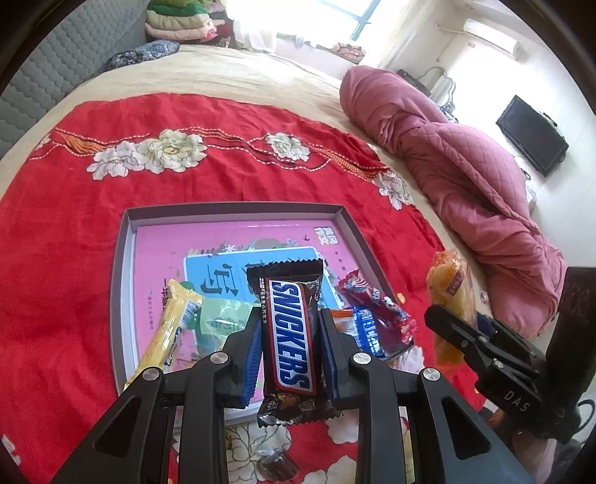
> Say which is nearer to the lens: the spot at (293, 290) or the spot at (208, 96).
spot at (293, 290)
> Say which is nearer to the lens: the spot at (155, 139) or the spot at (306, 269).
spot at (306, 269)
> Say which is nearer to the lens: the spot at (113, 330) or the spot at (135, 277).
spot at (113, 330)
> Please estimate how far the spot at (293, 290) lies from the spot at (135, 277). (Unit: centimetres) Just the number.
18.3
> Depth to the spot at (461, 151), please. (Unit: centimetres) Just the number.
47.3
